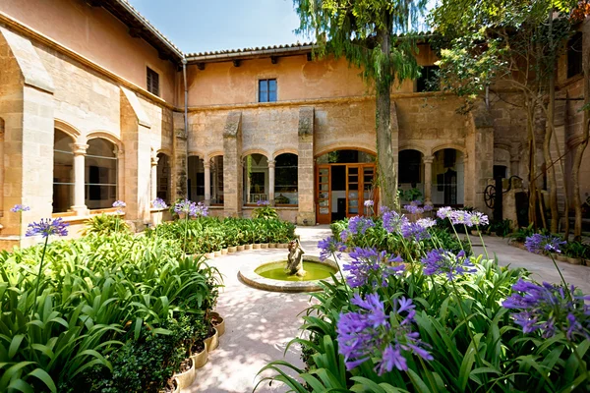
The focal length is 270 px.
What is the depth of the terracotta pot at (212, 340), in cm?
264.5
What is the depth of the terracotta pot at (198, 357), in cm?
236.5
